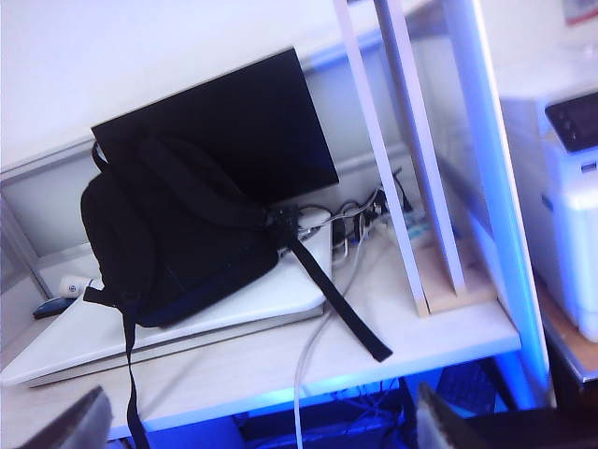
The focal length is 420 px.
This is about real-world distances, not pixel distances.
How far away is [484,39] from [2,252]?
1.333m

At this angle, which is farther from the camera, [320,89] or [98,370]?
[320,89]

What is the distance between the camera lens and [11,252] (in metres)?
1.245

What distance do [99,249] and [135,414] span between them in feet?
1.135

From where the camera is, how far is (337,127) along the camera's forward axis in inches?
44.82

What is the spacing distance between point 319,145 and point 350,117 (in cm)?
17.8

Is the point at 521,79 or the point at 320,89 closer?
the point at 521,79

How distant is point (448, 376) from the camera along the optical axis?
935 mm

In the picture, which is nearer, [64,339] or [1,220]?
[64,339]

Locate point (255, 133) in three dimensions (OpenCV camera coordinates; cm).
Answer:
(-11.6, -21.3, 101.0)

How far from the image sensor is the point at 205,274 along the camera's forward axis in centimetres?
83.0

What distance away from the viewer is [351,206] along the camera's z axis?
1146 mm

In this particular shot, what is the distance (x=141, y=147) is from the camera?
3.204 ft

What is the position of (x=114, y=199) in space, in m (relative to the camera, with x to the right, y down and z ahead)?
(-0.412, -0.051, 0.926)

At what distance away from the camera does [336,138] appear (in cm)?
115.0

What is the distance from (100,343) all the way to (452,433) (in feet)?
3.049

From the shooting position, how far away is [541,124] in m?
0.550

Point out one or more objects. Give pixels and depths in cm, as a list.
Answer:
- backpack (178, 239): 88.0 cm
- desk (280, 360): 71.8 cm
- monitor (243, 122): 100.5 cm
